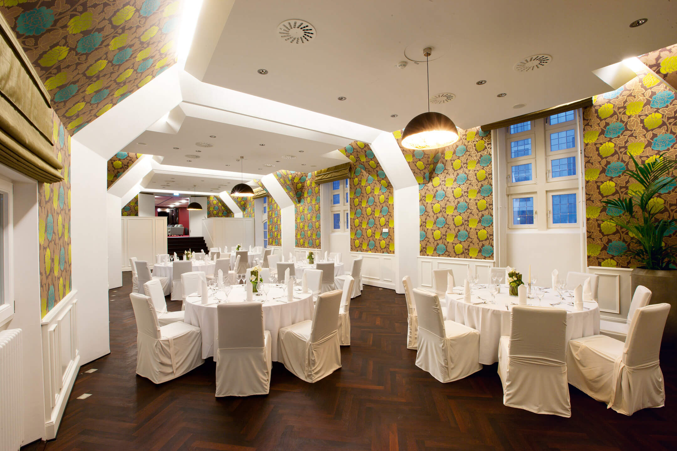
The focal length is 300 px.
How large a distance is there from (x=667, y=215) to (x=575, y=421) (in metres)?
3.45

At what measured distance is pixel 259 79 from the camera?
11.9 feet

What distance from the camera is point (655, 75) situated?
13.0 ft

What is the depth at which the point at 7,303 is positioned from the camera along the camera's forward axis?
2160mm

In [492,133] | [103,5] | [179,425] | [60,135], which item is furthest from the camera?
[492,133]

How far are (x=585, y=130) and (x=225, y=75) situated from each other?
5364mm

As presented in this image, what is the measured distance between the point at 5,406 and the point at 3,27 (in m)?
2.10

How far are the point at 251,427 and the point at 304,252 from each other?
880cm

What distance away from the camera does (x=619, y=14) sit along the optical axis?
8.36ft

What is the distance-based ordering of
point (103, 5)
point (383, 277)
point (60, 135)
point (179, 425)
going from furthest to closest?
point (383, 277)
point (60, 135)
point (179, 425)
point (103, 5)

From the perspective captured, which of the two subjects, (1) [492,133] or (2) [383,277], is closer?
(1) [492,133]

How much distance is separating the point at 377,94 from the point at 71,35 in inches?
124

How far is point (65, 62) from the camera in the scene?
208 cm

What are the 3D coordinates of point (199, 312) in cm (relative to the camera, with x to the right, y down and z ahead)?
(-158, 99, 346)

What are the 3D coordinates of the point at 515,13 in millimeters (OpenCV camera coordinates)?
(1487, -1782, 2561)

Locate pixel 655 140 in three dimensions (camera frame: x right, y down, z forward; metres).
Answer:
(4.39, -1.18, 4.21)

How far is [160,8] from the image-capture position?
236 cm

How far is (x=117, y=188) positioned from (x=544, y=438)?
1048cm

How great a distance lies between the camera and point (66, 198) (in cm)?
329

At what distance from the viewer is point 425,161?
6723mm

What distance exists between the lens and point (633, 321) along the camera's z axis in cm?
250

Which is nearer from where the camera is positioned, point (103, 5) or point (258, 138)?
point (103, 5)

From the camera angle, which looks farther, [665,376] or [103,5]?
[665,376]
